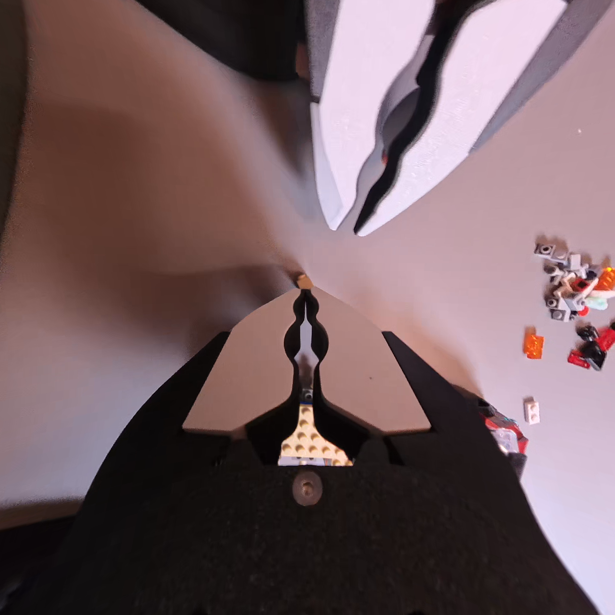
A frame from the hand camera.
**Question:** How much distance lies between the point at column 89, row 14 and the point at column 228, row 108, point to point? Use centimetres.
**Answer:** 7.6cm

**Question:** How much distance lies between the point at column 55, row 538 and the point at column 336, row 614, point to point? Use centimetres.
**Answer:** 21.7cm

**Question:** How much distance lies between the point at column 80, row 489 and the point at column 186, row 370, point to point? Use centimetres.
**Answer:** 16.7cm

